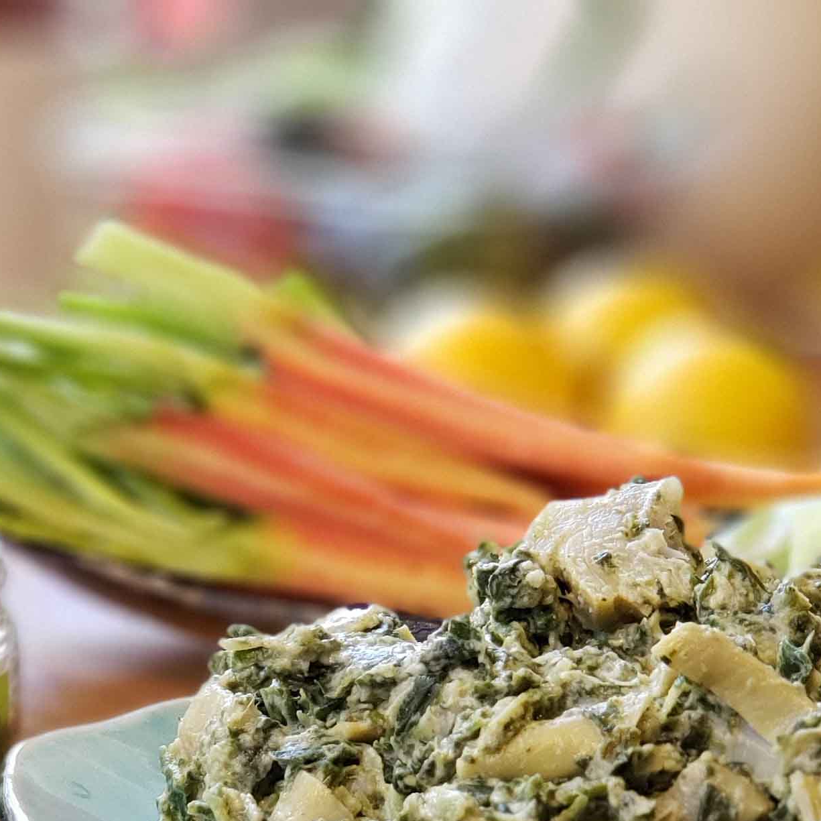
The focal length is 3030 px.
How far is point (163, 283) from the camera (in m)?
0.55
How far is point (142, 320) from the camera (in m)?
0.55
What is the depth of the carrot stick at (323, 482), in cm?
53.8
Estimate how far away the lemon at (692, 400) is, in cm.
70.4
